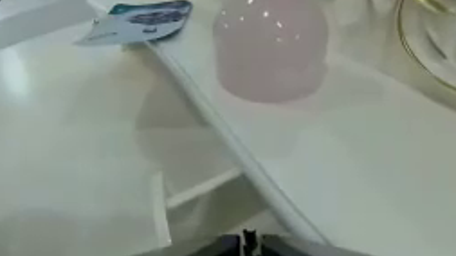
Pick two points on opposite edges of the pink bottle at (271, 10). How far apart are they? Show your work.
Actual size ≈ 6.2 cm
Endpoints: (222, 10), (321, 10)
Apparent size = 321 - 222 = 99 px
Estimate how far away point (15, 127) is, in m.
0.292
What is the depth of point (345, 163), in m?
0.131
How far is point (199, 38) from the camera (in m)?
0.255
